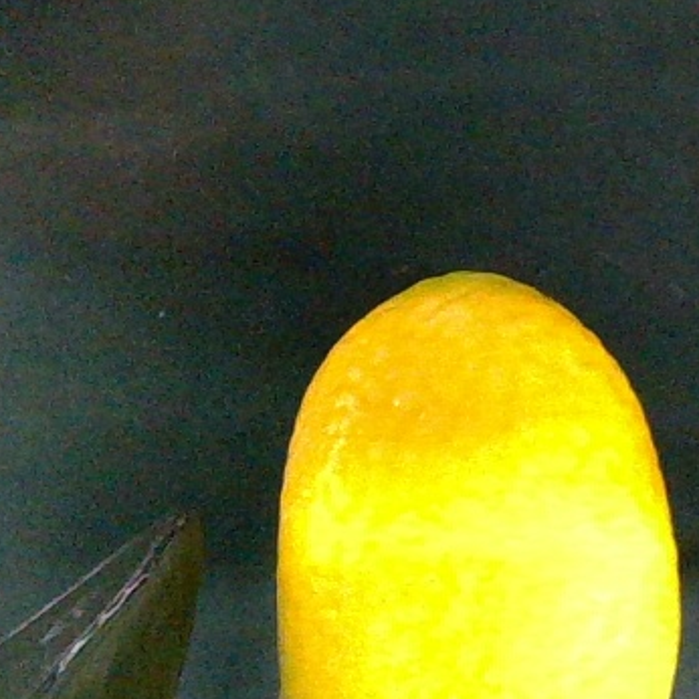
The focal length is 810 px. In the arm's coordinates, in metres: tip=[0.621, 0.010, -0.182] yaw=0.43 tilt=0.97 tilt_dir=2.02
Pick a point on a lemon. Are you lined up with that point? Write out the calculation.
Lemon: at (477, 564)
Where the gripper would land if lowered straight down: (519, 541)
Gap right in the image ≈ -0.005 m
Gap up in the image ≈ -0.006 m
Image right, in the arm's axes = (cos(yaw), sin(yaw)) = (cos(0.43), sin(0.43)) = (0.909, 0.417)
Image up, in the arm's axes = (-sin(yaw), cos(yaw)) = (-0.417, 0.909)
Move = gap right · image right + gap up · image up = -0.005 · (0.909, 0.417) + (-0.006) · (-0.417, 0.909) = (-0.002, -0.008) m
Target = tip + move = (0.621, 0.010) + (-0.002, -0.008) = (0.619, 0.002) m
Distance to move = √((-0.002)² + (-0.008)²) = 0.008 m
Lined up (within 0.02 m)? 0.008 < 0.02, so yes
